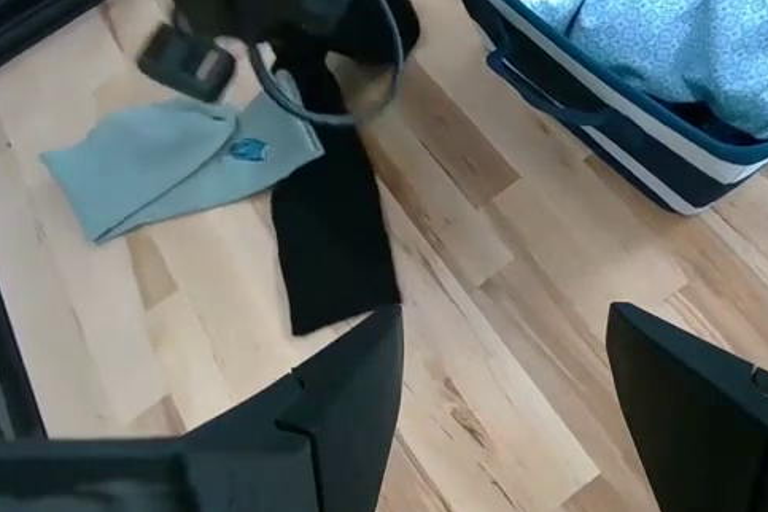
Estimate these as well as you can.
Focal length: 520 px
<question>Which of the gripper's sides, left or right, faces the sock @ column 161, row 162 from the wrist camera's view?</question>
<answer>left</answer>
<question>If this image were spun half a turn, would the gripper appear left of the sock @ column 161, row 162?</question>
<answer>yes</answer>
